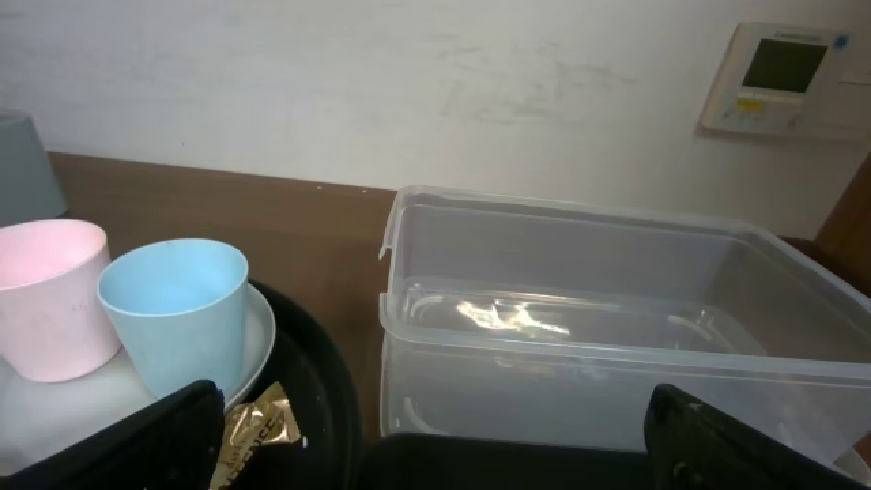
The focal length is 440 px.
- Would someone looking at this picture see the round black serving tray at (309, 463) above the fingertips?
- No
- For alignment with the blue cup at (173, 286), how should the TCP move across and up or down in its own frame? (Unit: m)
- 0.169 m to the left, then 0.073 m down
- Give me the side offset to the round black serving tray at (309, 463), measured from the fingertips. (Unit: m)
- 0.072 m to the left
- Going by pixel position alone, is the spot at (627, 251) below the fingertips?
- No
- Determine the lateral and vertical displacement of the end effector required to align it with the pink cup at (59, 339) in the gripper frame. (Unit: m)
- 0.219 m to the left, then 0.086 m down
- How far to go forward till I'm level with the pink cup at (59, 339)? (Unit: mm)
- 136 mm
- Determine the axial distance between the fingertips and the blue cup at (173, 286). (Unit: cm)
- 17.5 cm
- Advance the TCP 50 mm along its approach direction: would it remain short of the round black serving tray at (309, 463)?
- Yes
